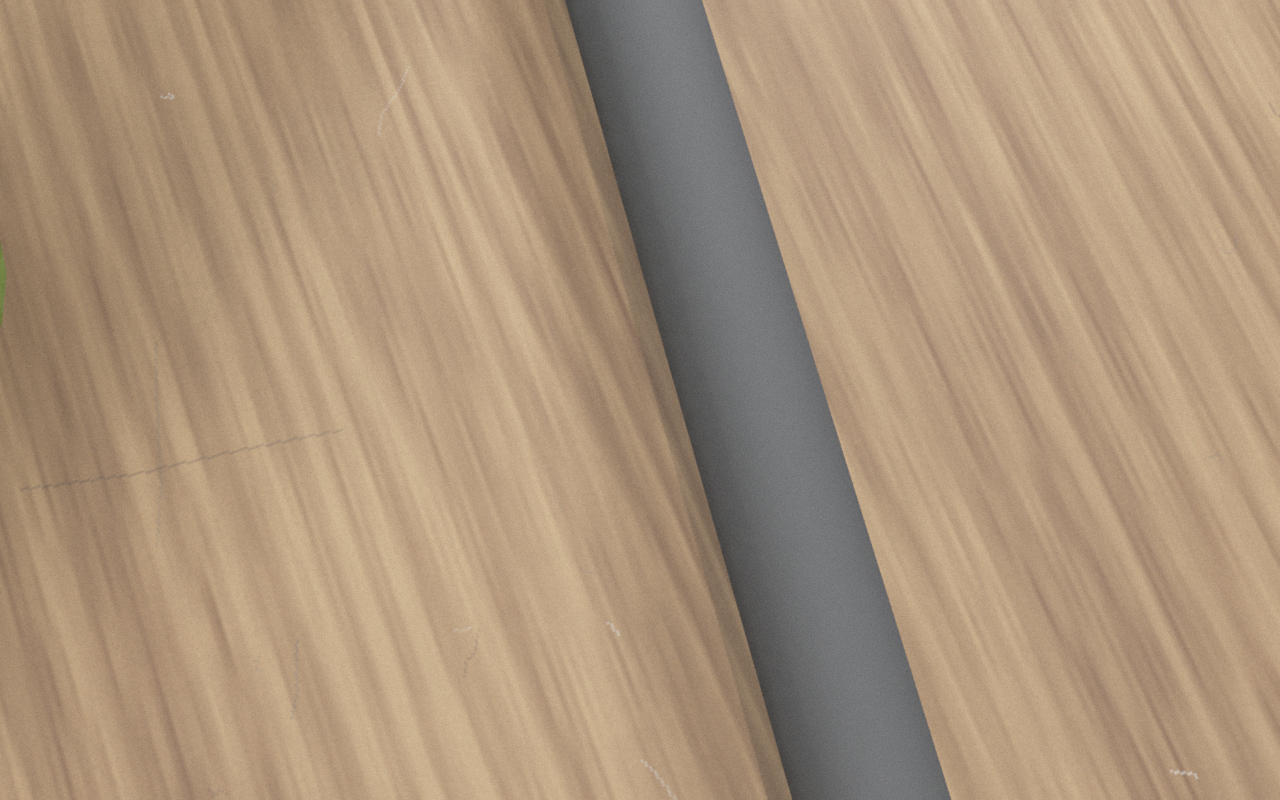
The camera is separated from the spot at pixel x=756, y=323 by 25 centimetres.
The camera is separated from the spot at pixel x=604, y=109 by 27 centimetres.
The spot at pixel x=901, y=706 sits 23 centimetres from the camera.
